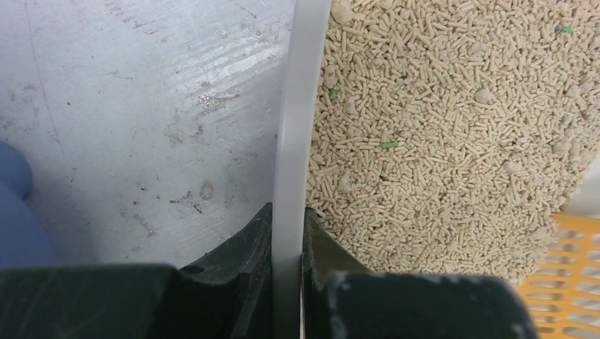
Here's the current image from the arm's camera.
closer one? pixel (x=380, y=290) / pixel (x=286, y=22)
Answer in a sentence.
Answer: Of pixel (x=380, y=290) and pixel (x=286, y=22), nearest the camera position is pixel (x=380, y=290).
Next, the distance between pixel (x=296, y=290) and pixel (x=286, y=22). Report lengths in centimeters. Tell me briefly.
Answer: Straight-line distance, pixel (x=296, y=290) to pixel (x=286, y=22): 12.0 cm.
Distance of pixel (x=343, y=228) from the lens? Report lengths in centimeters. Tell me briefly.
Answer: Pixel (x=343, y=228) is at a depth of 16.7 cm.
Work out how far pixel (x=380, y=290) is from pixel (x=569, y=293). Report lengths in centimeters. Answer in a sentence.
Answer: The actual distance between pixel (x=380, y=290) and pixel (x=569, y=293) is close to 25.0 cm.
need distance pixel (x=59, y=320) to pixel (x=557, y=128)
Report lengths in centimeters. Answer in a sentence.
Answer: The vector from pixel (x=59, y=320) to pixel (x=557, y=128) has a length of 21.9 cm.
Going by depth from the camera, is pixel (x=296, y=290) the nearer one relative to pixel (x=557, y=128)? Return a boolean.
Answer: True
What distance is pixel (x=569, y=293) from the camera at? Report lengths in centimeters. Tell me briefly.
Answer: Looking through the camera, pixel (x=569, y=293) is about 20.4 cm away.
